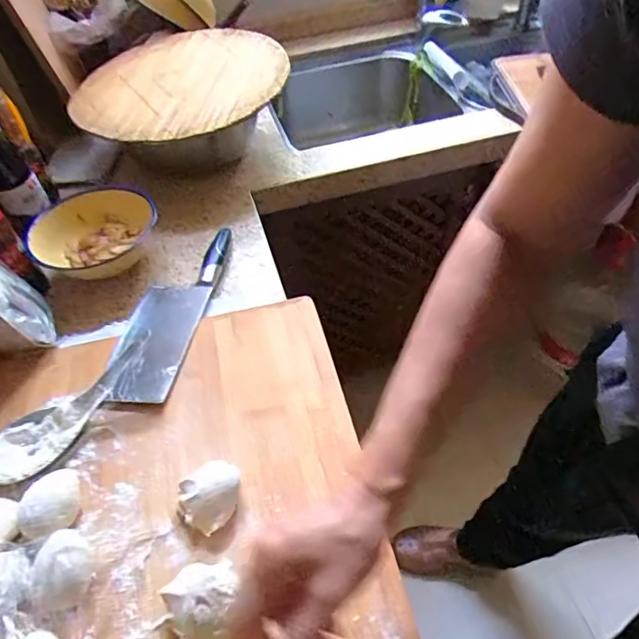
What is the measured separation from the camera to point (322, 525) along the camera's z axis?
330 mm

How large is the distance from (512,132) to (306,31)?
1.681 feet

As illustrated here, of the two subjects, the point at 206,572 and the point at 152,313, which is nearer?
the point at 206,572

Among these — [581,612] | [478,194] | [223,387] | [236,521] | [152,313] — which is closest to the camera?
[236,521]

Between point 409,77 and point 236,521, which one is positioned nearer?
point 236,521

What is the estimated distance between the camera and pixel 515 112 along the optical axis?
36.15 inches

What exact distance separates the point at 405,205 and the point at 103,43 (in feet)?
2.023

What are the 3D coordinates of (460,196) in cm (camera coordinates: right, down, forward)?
(26.0, -22.8, 93.5)

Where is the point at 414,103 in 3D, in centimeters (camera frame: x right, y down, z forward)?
(22.6, -51.5, 120.5)

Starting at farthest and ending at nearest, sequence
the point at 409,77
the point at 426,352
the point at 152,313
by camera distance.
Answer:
1. the point at 409,77
2. the point at 152,313
3. the point at 426,352

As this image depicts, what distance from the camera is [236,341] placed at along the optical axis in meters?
0.613

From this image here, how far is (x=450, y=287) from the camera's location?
0.363m

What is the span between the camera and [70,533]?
450 millimetres

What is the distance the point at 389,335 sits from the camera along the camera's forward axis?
1.003m

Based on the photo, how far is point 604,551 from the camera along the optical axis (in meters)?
0.695

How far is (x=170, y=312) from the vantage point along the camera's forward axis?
2.126ft

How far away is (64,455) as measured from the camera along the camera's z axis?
0.523 m

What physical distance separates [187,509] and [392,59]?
3.495ft

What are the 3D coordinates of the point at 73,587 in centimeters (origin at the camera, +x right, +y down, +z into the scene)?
(-20.8, 22.7, 42.9)

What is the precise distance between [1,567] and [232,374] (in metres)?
0.272

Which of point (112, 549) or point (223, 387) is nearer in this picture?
point (112, 549)

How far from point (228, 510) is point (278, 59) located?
27.23 inches

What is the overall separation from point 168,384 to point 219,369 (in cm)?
5.8
